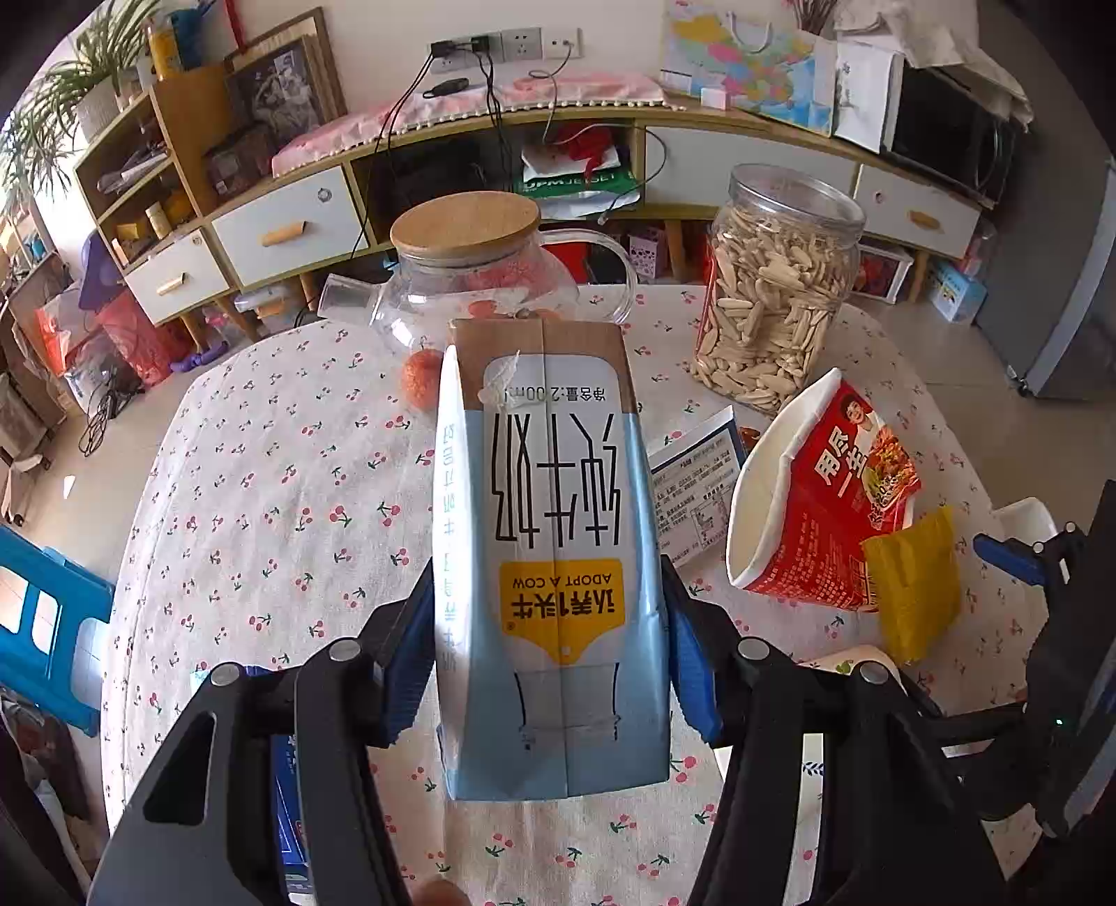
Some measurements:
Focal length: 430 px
(1) Measured side to side, is the milk carton larger than 80mm?
Solution: No
(2) I'd like the distance from the camera to the milk carton. Use millimetres. Answer in a sentence.
Solution: The distance between the camera and the milk carton comes out to 91mm.
(3) Estimate, in the real 3D scene, the distance from the milk carton near (552, 558) to the cherry-print tablecloth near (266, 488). Use millimetres. Answer in a sentence.
Solution: The milk carton and the cherry-print tablecloth sit about 273mm from each other.
